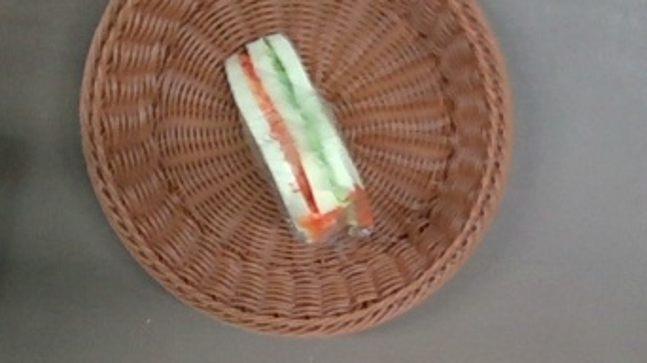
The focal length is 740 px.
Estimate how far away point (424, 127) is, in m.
0.542
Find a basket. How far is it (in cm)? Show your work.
Location: (390, 34)
Opposite edges: (82, 117), (511, 117)
Size in the image = 511 - 82 = 429 px
True size: about 29.0 cm
Distance from the camera = focal length * true size / size in the image = 740 * 29.0 / 429 = 50.0 cm
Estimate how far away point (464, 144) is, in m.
0.535
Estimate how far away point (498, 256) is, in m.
0.586
